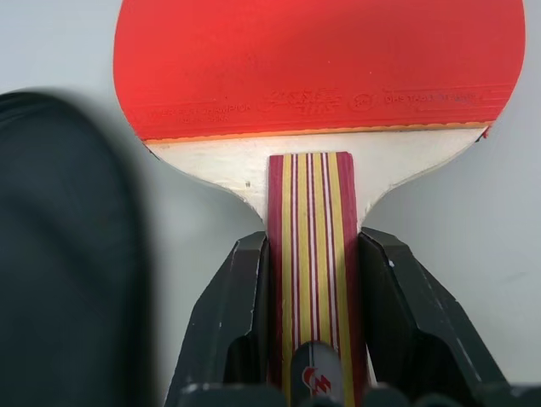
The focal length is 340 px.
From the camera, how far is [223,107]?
4.23 inches

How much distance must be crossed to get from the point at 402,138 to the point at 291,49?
0.145ft

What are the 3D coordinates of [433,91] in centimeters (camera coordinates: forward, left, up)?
(10.1, -4.9, 3.4)

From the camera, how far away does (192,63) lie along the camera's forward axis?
0.359ft

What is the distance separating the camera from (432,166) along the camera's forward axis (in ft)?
0.316

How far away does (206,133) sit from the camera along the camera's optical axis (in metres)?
0.107

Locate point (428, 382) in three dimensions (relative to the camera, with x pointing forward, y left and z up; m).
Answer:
(0.062, -0.029, -0.033)

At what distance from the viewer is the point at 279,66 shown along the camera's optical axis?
0.106 metres

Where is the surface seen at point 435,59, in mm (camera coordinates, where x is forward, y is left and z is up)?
(102, -50, 44)

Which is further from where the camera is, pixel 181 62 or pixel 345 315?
pixel 181 62

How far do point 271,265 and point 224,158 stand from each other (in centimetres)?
3.9

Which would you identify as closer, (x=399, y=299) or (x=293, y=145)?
(x=399, y=299)

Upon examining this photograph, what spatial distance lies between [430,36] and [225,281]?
95 millimetres

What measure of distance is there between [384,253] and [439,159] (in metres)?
0.042

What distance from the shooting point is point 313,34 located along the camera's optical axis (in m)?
0.105

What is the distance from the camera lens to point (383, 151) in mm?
99

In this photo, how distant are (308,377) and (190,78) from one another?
9.3 centimetres

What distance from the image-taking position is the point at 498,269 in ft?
0.391

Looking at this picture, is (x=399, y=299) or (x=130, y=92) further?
(x=130, y=92)

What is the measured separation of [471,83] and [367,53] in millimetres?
32

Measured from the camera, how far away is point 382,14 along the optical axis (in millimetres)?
105
